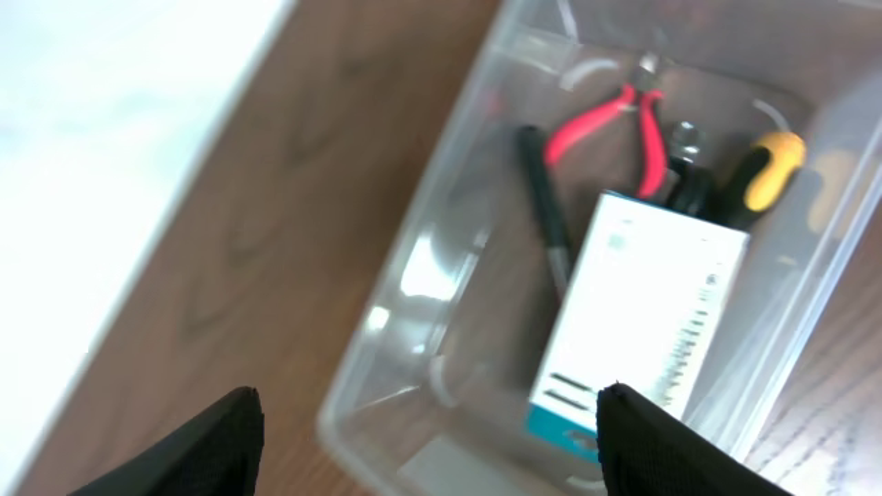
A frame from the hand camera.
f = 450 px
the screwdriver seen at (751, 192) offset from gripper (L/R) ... 7 in right.
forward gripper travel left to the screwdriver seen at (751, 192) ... 7 in.
